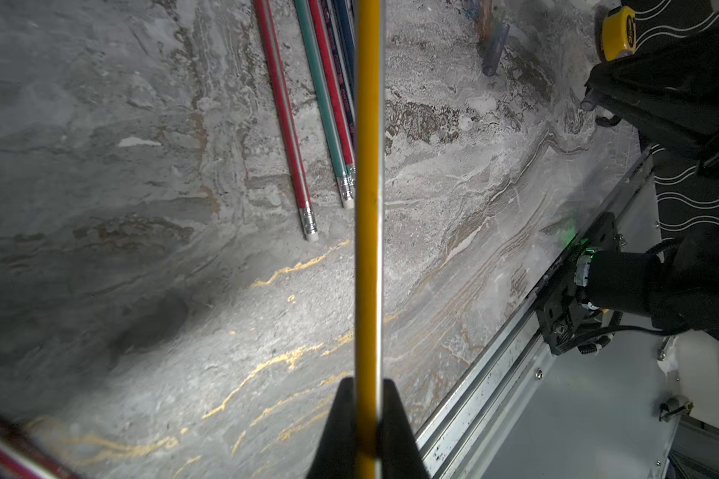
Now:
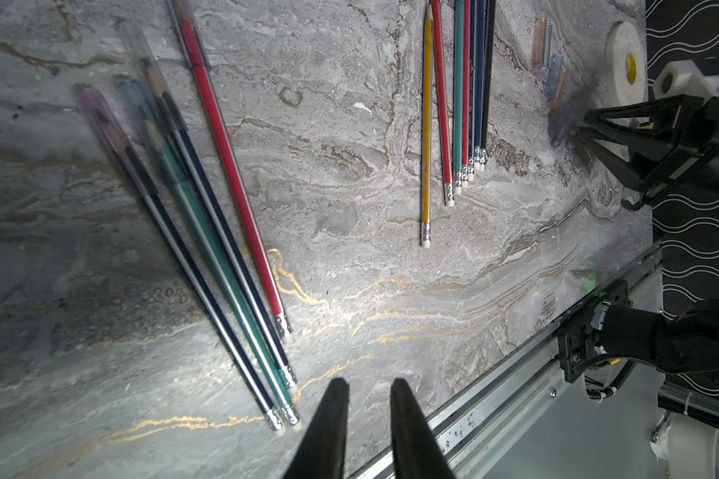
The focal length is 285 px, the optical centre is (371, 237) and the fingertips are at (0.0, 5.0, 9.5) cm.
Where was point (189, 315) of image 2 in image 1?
out of view
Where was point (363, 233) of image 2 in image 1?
[206, 323]
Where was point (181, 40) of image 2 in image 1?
out of view
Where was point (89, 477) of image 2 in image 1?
out of view
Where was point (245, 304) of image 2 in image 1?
out of view
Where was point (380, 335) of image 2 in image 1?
[279, 432]
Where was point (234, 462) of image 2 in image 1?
out of view
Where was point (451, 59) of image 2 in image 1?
[292, 9]
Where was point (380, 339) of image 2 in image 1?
[281, 436]
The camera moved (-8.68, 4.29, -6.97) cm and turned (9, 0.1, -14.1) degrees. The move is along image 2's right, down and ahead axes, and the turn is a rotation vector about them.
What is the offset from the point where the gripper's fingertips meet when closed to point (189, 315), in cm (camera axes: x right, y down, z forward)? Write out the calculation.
Same point in image 1: out of view, so can't triangulate
Depth ≈ 15.0 cm
Right of the camera ≈ -9.6 cm
Down from the camera ≈ 3.9 cm
From the fingertips = (right, down, depth) - fingertips = (-9.6, 3.9, 15.0) - (0.0, 5.0, 9.5) = (-9.6, -1.1, 5.5) cm
Would closing now pinch that exact spot? no
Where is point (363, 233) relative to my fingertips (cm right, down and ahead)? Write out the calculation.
Same point in image 1: (206, 323)
Lens distortion: small
With the camera's turn undone = (206, 323) rotated by (-9, -0.1, 14.1) degrees = (175, 328)
Disparity in x = 175 - 363 = -188 px
Pixels from centre = 175 - 371 = -196 px
Depth = (focal length · move right - pixels from centre · move ahead) / disparity = (285 · (-8.68) - (-196) · (-6.97)) / (-188) = (-2473.8 - 1366.12) / (-188) = -3839.92 / (-188) = 20.4 cm
Right of the camera = (x - centre x) · depth / focal length = (363 - 371) · 20.4 / 285 = -0.6 cm
Down from the camera = (y - centre y) · depth / focal length = (233 - 237) · 20.4 / 285 = -0.3 cm
From the fingertips = (right, down, depth) - fingertips = (-0.6, -0.3, 20.4) - (0.0, 5.0, 9.5) = (-0.6, -5.3, 10.9) cm
Would closing now pinch that exact spot? no
